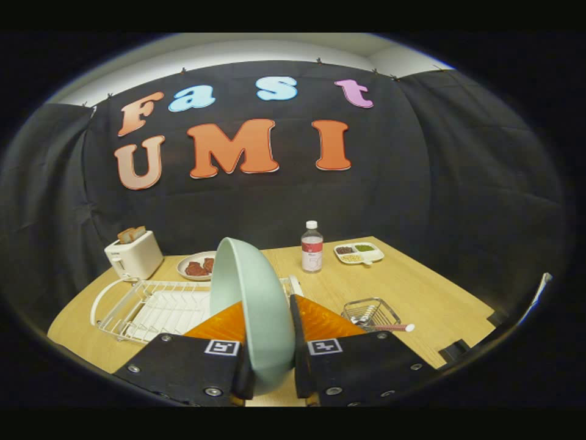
Compute the depth of the divided tray at x=358, y=252 in camera coordinates. I need it in m. Number only. 0.668
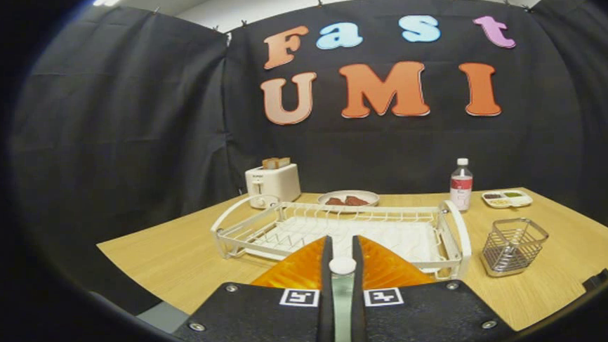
Compute the depth of the bottle at x=460, y=184 in camera coordinates. I need it in m. Number only. 0.508
